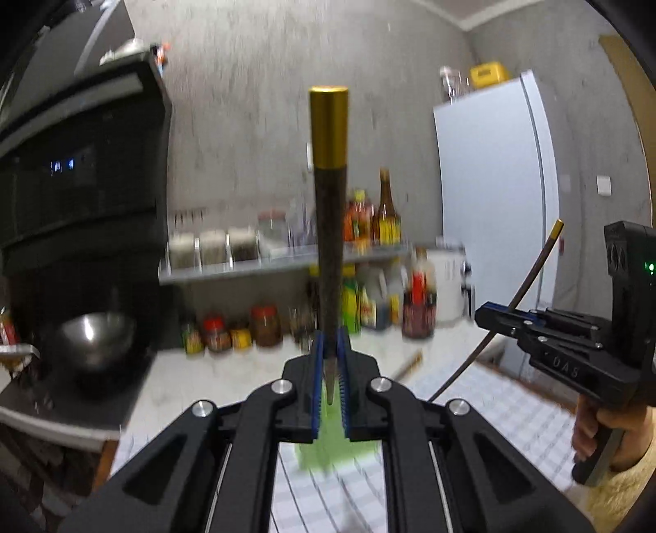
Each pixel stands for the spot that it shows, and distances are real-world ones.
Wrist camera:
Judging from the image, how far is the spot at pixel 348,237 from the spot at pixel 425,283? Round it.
29 centimetres.
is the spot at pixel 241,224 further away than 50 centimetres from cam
Yes.
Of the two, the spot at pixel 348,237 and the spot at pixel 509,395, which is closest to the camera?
The spot at pixel 509,395.
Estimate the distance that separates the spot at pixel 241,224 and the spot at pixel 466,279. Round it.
82 centimetres.
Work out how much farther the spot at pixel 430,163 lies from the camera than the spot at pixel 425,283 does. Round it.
21 centimetres.
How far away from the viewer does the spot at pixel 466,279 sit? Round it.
85 centimetres.
